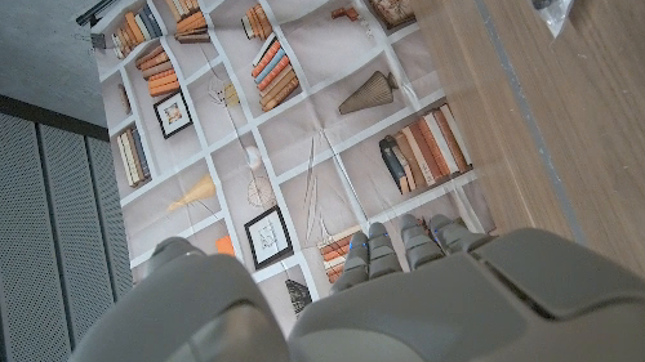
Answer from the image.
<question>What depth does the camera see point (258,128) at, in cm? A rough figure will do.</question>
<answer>It's roughly 72 centimeters from the lens.</answer>
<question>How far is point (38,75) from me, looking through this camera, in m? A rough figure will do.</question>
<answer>Approximately 1.27 meters.</answer>
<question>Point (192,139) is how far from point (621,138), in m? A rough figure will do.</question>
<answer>Estimated: 0.80 meters.</answer>
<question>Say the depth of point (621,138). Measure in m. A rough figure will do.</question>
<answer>I'd say 0.19 meters.</answer>
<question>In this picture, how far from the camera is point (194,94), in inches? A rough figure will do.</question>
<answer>Depth: 32 inches.</answer>
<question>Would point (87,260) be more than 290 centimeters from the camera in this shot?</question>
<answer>no</answer>
